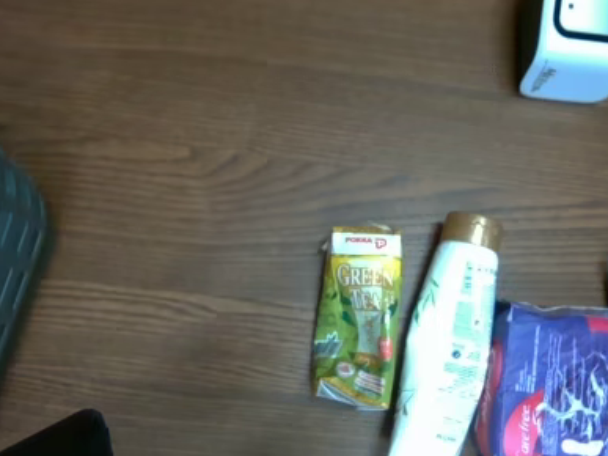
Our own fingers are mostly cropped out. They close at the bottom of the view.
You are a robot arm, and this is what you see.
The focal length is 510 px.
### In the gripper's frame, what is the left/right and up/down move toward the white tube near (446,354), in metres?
right by 0.06; down by 0.16

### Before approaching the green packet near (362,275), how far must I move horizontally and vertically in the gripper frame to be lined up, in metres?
left by 0.01; down by 0.10

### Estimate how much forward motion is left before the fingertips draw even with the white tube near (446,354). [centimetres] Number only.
25

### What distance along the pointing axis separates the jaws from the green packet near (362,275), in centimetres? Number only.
26

